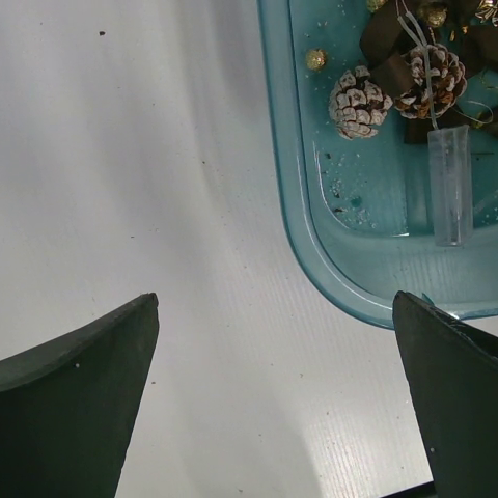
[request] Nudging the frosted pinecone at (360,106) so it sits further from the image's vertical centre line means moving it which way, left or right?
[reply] Right.
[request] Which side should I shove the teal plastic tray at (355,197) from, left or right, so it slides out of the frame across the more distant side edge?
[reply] Right.
